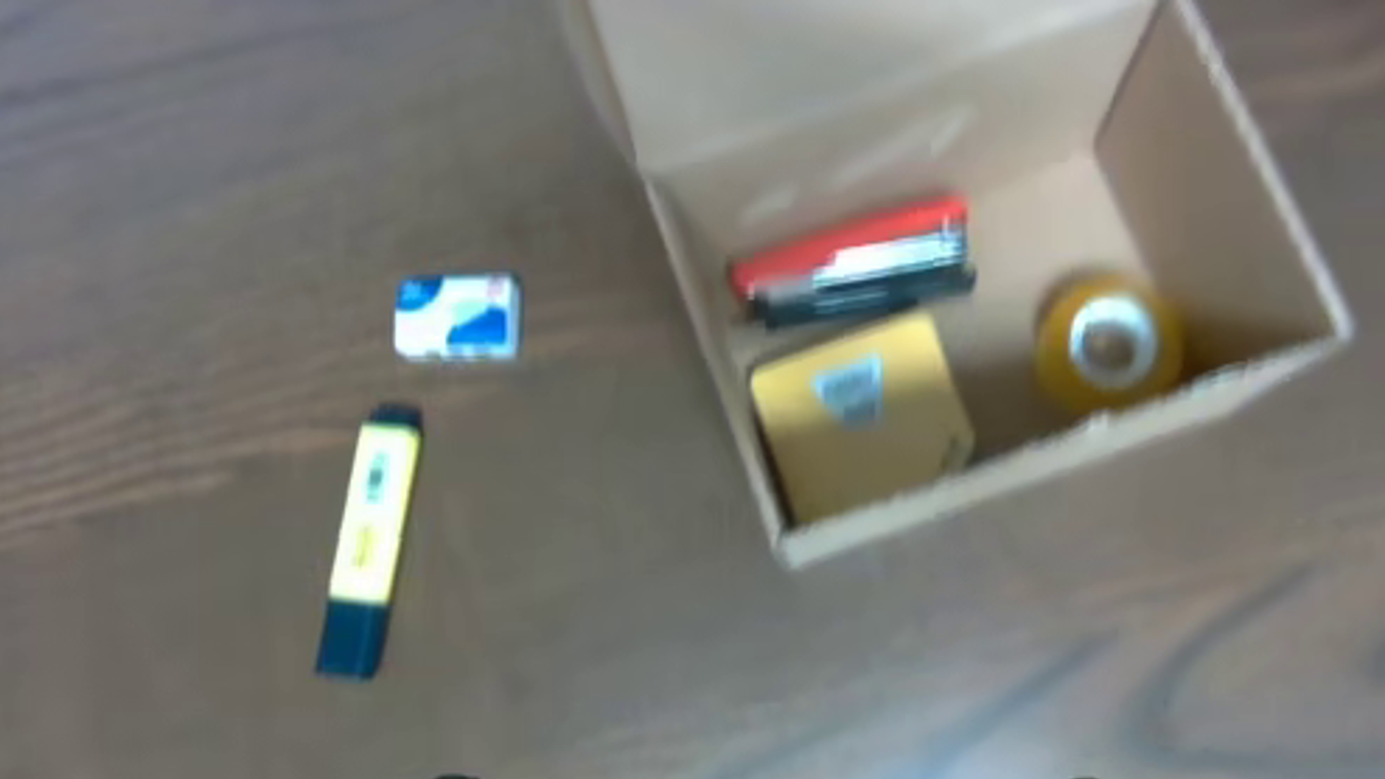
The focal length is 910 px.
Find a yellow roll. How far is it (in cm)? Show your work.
Position in the image: (1111, 337)
Opposite edges: (1038, 346), (1181, 346)
Size in the image = 1181 − 1038 = 143 px
Real size ≈ 5.5 cm
Distance from the camera = focal length × real size / size in the image = 910 × 5.5 / 143 = 35.0 cm
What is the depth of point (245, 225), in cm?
43.2
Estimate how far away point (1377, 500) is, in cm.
36.4
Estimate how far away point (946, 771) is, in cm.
36.3
